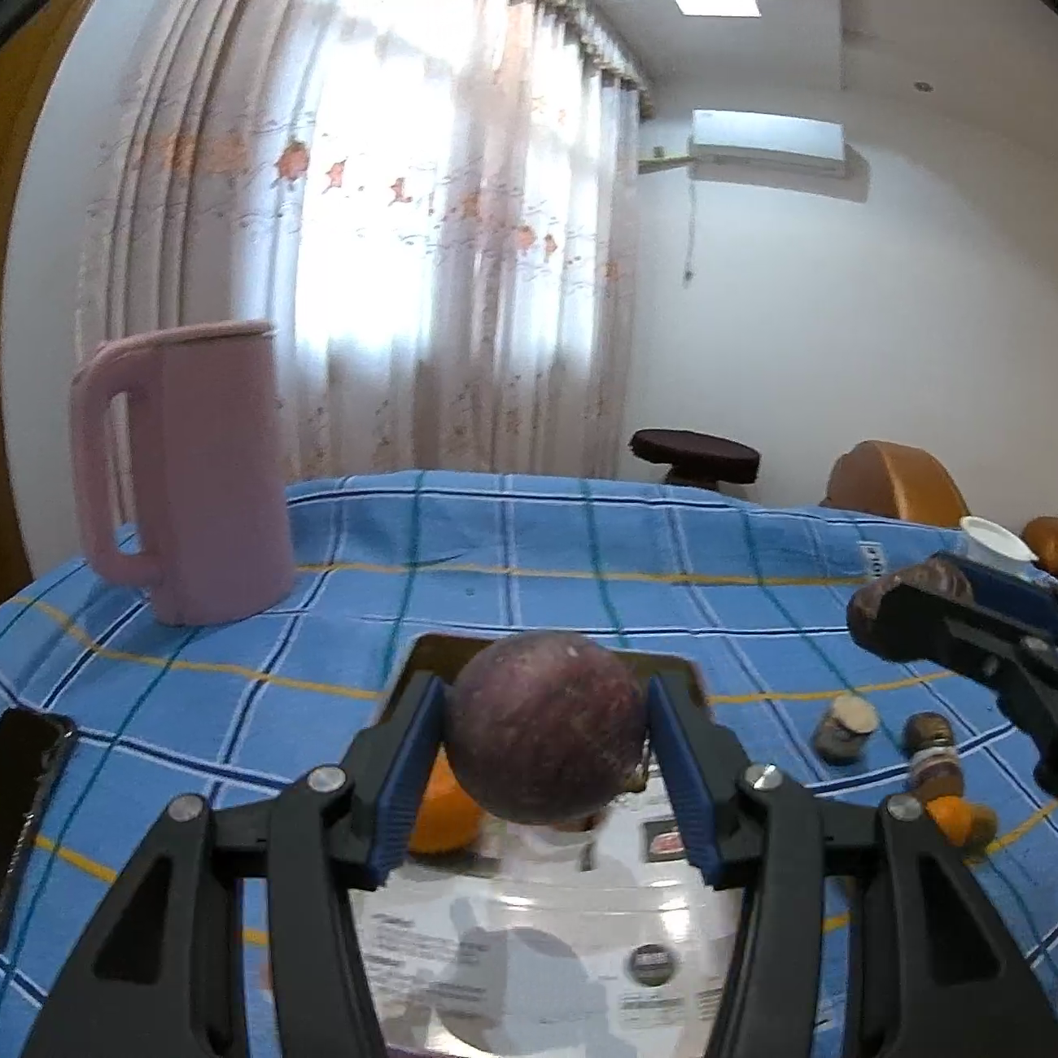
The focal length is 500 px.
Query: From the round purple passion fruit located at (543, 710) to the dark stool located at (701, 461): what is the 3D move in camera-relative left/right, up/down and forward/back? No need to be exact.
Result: right: 0.67 meters, up: 0.44 meters, forward: 1.93 meters
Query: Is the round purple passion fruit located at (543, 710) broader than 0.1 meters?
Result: no
